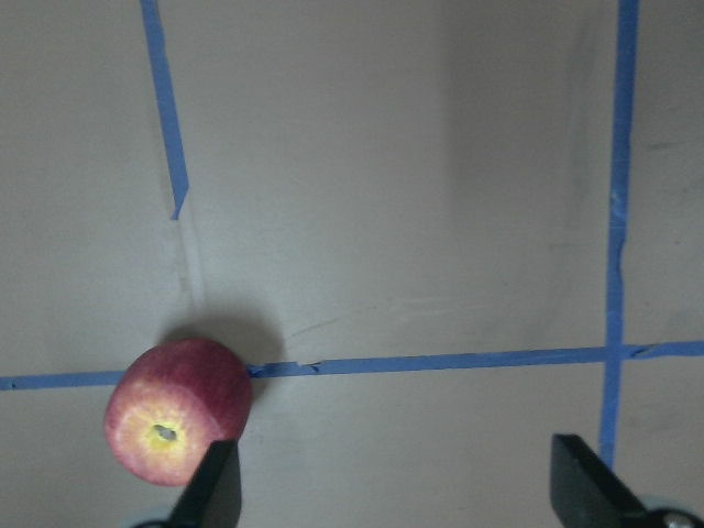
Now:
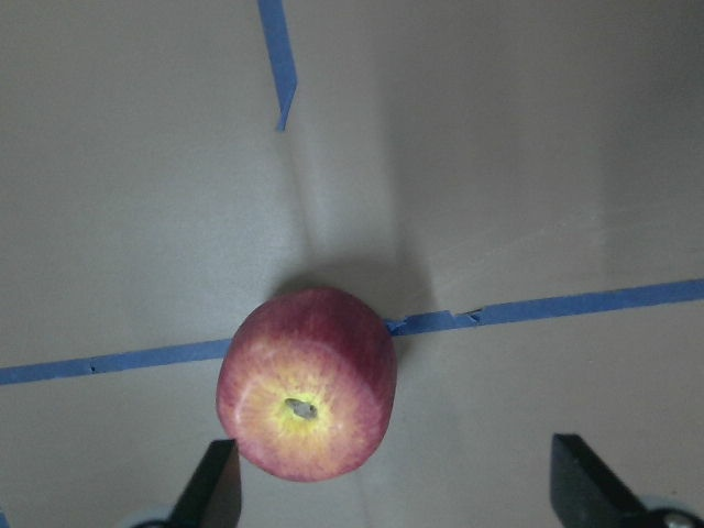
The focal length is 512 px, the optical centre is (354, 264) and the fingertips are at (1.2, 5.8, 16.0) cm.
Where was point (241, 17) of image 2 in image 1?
[148, 135]
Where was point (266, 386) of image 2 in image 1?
[139, 415]
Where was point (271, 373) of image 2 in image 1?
[143, 406]
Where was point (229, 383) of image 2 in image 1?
[113, 411]
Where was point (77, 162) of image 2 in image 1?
[13, 225]
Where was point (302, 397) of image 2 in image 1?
[165, 424]
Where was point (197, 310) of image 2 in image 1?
[102, 346]
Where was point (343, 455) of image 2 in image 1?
[194, 468]
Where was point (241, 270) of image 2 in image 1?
[139, 318]
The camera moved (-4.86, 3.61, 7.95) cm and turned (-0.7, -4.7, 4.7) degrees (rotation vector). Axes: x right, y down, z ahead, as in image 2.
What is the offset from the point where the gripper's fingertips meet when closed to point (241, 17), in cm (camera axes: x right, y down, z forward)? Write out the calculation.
In image 1: (148, 135)
Lens distortion: small
With the camera's turn undone = (148, 135) rotated by (0.7, 4.7, -4.7) degrees = (185, 147)
Parallax in y = 147 - 17 = 130 px
Pixels from centre = 147 - 264 = -117 px
Depth = (focal length × move down - pixels from centre × move ahead) / parallax = (512 × 3.61 - (-117) × 7.95) / 130 = (1848.32 - (-930.15)) / 130 = 2778.47 / 130 = 21.4 cm
Right of the camera = (x - centre x) × depth / focal length = (241 - 354) × 21.4 / 512 = -4.7 cm
Down from the camera = (y - centre y) × depth / focal length = (17 - 264) × 21.4 / 512 = -10.3 cm
From the fingertips = (right, down, depth) - fingertips = (-4.7, -10.3, 21.4) - (1.2, 5.8, 16.0) = (-5.9, -16.1, 5.4) cm
Is that point where the fingertips would close? no
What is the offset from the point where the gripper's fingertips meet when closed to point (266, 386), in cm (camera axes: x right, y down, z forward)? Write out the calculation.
In image 1: (139, 415)
Lens distortion: small
With the camera's turn undone = (139, 415) rotated by (0.7, 4.7, -4.7) degrees = (200, 419)
Parallax in x = 200 - 266 = -66 px
Pixels from centre = 200 - 354 = -154 px
Depth = (focal length × move right - pixels from centre × move ahead) / parallax = (512 × (-4.86) - (-154) × 7.95) / (-66) = (-2488.32 - (-1224.3)) / (-66) = -1264.02 / (-66) = 19.2 cm
Right of the camera = (x - centre x) × depth / focal length = (266 - 354) × 19.2 / 512 = -3.3 cm
Down from the camera = (y - centre y) × depth / focal length = (386 - 264) × 19.2 / 512 = 4.6 cm
From the fingertips = (right, down, depth) - fingertips = (-3.3, 4.6, 19.2) - (1.2, 5.8, 16.0) = (-4.5, -1.2, 3.2) cm
Is that point where the fingertips would close? no
